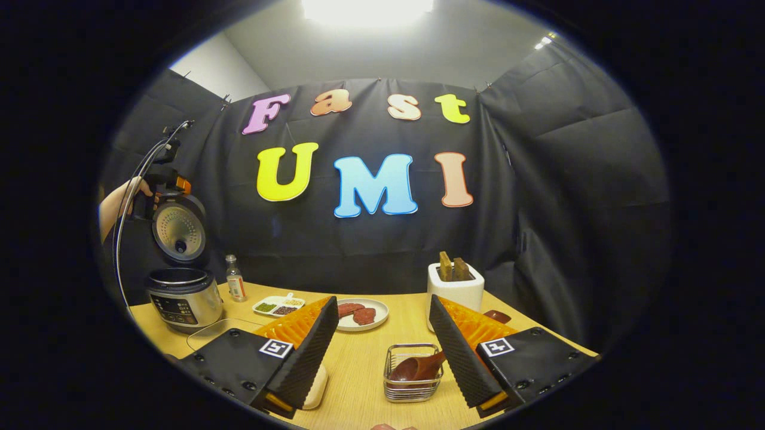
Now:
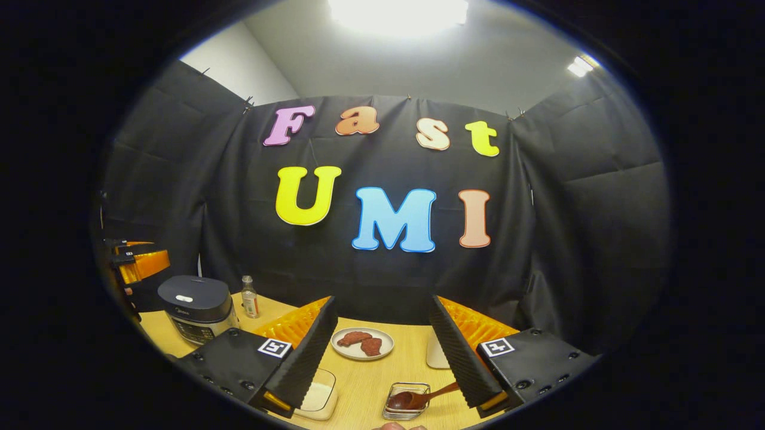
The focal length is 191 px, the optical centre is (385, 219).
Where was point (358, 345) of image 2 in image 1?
[350, 316]
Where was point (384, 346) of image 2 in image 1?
[378, 314]
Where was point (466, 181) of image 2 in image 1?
[441, 145]
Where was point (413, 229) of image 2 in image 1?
[393, 191]
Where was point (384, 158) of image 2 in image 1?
[359, 131]
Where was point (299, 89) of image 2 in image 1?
[272, 86]
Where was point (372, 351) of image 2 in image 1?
[365, 321]
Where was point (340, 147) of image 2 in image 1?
[315, 126]
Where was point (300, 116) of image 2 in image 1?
[276, 104]
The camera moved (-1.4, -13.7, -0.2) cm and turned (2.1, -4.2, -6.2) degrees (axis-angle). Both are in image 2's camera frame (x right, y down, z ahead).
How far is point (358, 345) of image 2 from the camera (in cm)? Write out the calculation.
In image 1: (350, 316)
Lens distortion: too large to triangulate
Depth by eye ≈ 48.6 cm
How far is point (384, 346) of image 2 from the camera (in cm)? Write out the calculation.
In image 1: (378, 314)
Lens distortion: too large to triangulate
Depth by eye ≈ 48.5 cm
